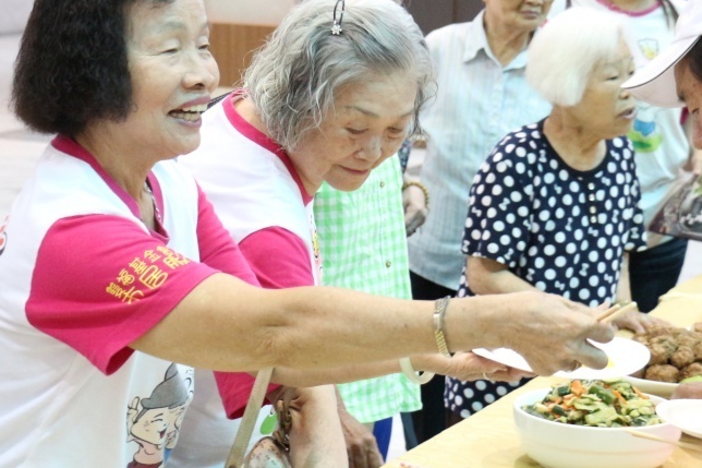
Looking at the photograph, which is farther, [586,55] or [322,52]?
[586,55]

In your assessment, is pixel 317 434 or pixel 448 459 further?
pixel 448 459

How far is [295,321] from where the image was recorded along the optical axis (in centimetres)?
145

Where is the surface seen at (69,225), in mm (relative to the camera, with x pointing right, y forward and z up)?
(-324, 1501, 10)

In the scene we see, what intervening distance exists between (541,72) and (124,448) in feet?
5.59

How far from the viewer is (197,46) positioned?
1652mm

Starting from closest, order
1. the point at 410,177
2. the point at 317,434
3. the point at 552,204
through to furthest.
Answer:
the point at 317,434, the point at 552,204, the point at 410,177

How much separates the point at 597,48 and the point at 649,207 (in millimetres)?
1070

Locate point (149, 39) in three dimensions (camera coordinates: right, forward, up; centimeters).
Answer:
(-25, 160, 24)

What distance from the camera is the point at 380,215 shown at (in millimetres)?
2610

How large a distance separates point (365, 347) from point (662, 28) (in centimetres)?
305

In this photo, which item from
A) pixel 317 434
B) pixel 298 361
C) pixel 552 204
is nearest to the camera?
pixel 298 361

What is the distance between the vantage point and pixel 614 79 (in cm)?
298

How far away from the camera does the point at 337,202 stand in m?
2.49

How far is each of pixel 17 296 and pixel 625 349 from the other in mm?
1470

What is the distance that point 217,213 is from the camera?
193 cm

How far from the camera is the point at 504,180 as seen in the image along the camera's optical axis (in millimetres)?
2952

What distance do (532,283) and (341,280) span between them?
624 millimetres

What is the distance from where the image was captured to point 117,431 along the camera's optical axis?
1587 millimetres

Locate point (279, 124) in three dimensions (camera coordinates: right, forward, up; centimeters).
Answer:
(-11, 196, 16)

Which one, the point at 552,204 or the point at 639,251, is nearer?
the point at 552,204

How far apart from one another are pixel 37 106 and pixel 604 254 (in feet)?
5.62

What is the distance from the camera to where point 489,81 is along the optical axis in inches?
146
